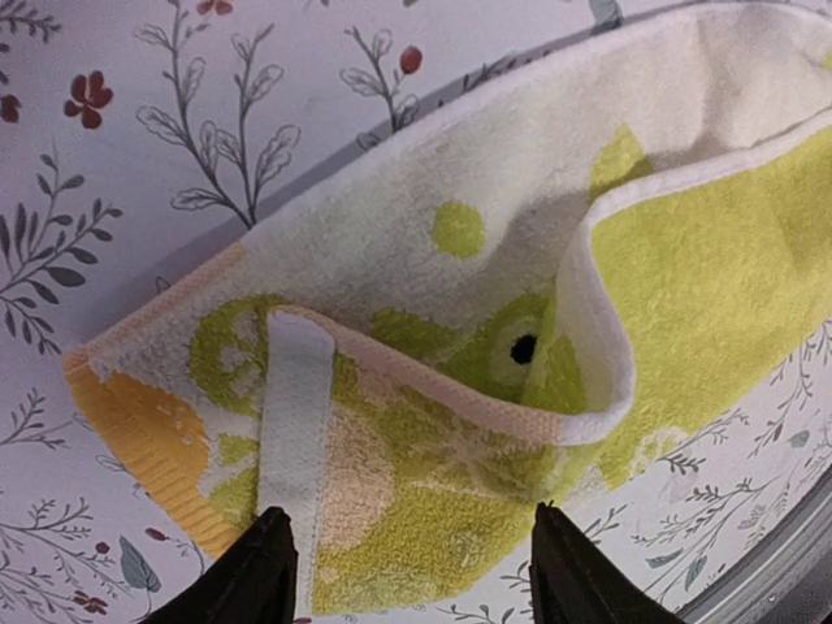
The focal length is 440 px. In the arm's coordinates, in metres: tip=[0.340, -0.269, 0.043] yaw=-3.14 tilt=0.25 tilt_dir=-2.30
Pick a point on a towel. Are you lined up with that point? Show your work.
Towel: pixel (469, 332)
Going straight down, the gripper lands at: (400, 477)
Error right in the picture ~ 0.020 m
Error up in the picture ~ 0.038 m
Picture right, in the arm's axes = (cos(yaw), sin(yaw)) = (cos(-3.14), sin(-3.14)) = (-1.000, -0.002)
Picture up, in the arm's axes = (-sin(yaw), cos(yaw)) = (0.002, -1.000)
Move = error right * picture right + error up * picture up = 0.020 * (-1.000, -0.002) + 0.038 * (0.002, -1.000) = (-0.020, -0.038) m
New position = tip + move = (0.340, -0.269) + (-0.020, -0.038) = (0.320, -0.307) m
Length of the move = sqrt((-0.020)**2 + (-0.038)**2) = 0.043 m
Lined up (within 0.02 m)? 0.043 >= 0.02, so no
